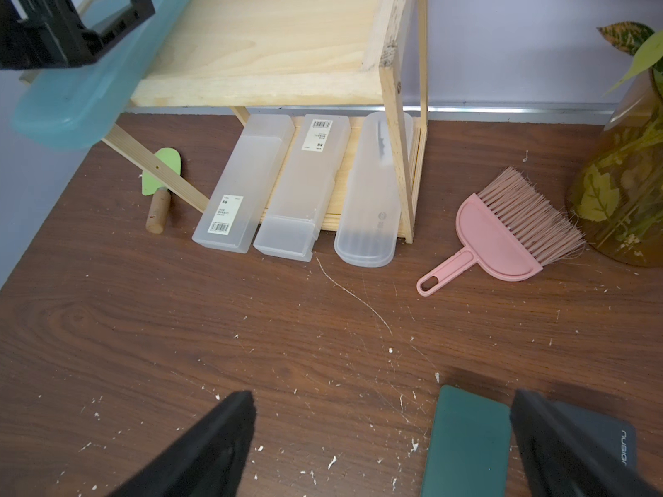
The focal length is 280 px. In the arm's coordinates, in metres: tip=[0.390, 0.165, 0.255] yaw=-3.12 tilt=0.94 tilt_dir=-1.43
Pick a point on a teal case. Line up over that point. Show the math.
Teal case: pixel (471, 432)
Going straight down, the gripper lands at: (410, 403)
Gap right in the image ≈ 0.058 m
Gap up in the image ≈ -0.022 m
Image right, in the arm's axes = (cos(yaw), sin(yaw)) = (cos(-3.12), sin(-3.12)) = (-1.000, -0.022)
Image up, in the arm's axes = (-sin(yaw), cos(yaw)) = (0.022, -1.000)
Move = gap right × image right + gap up × image up = 0.058 × (-1.000, -0.022) + (-0.022) × (0.022, -1.000) = (-0.058, 0.021) m
Goal = tip + move = (0.390, 0.165) + (-0.058, 0.021) = (0.332, 0.186) m
Distance to move = √((-0.058)² + 0.021²) = 0.062 m
Lined up already (within 0.02 m)? 0.062 ≥ 0.02, so no
